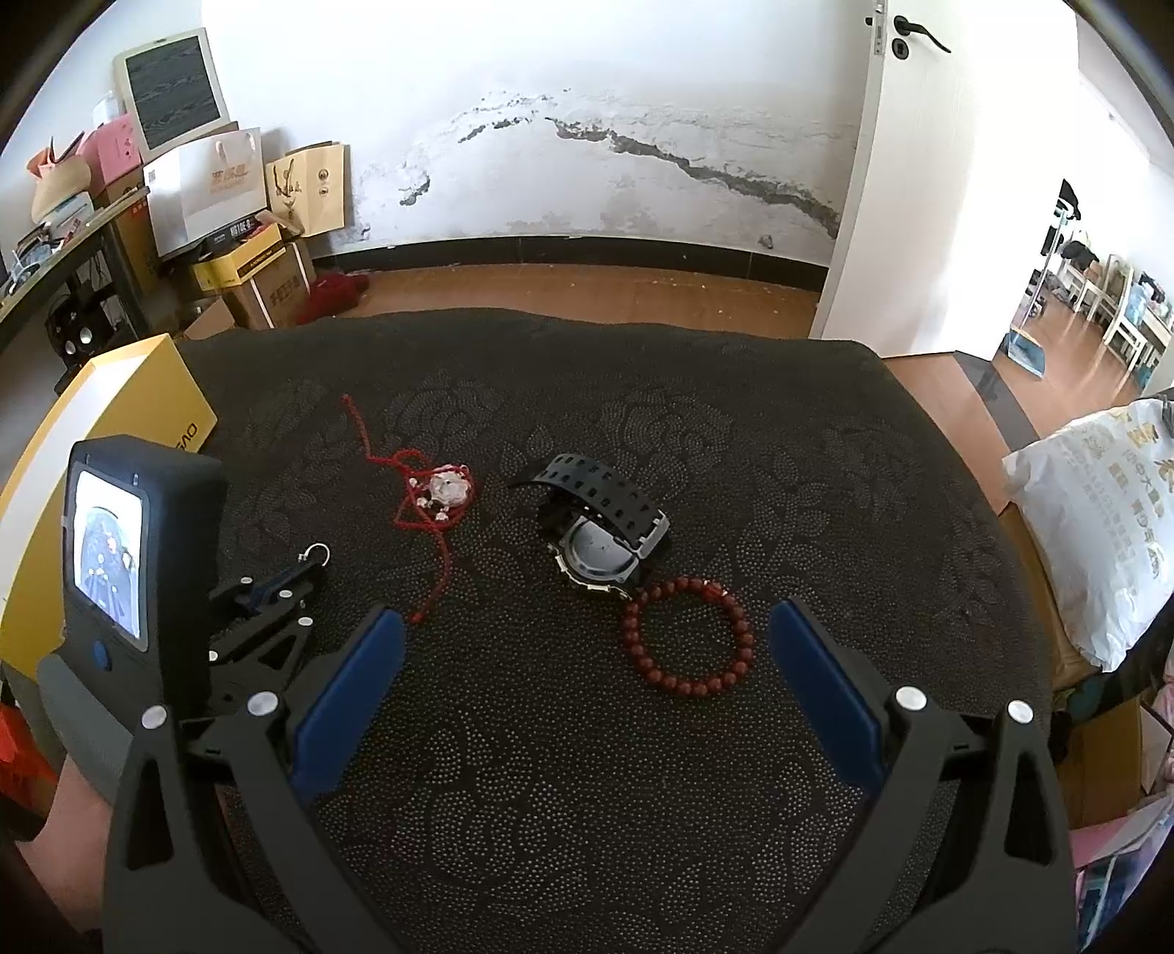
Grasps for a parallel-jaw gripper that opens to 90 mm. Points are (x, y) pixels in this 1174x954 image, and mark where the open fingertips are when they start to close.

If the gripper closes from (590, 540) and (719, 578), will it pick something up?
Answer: No

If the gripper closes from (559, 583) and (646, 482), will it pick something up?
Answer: Yes

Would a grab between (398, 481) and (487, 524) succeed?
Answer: No

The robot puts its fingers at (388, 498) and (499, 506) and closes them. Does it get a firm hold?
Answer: No

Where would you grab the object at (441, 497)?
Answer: [[429, 556], [453, 452]]

